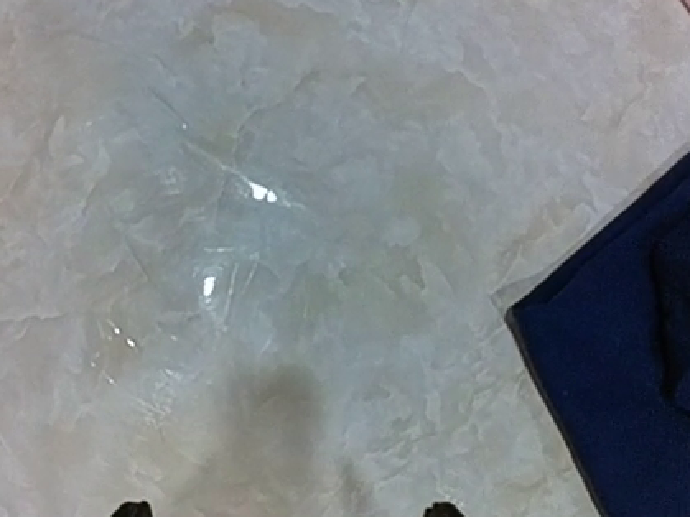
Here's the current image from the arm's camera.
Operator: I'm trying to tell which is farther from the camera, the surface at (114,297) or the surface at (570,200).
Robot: surface at (570,200)
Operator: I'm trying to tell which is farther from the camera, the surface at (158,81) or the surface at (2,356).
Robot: surface at (158,81)
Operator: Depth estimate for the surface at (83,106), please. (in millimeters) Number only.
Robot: 233
